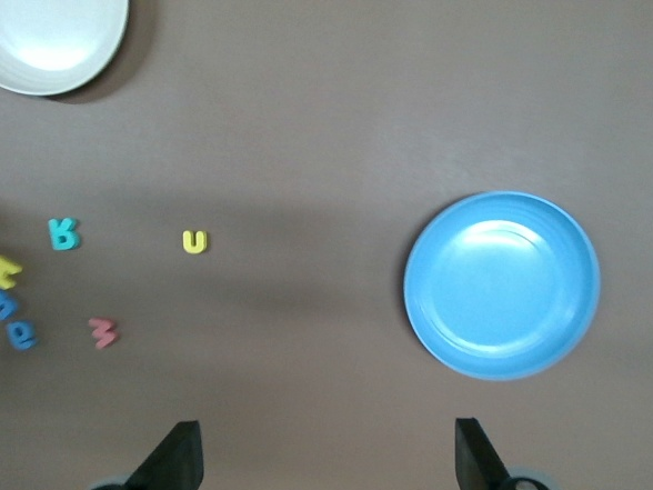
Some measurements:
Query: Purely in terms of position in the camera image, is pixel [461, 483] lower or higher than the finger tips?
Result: lower
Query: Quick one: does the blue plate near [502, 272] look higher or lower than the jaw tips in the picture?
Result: higher
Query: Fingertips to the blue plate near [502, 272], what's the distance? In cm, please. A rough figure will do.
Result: 34
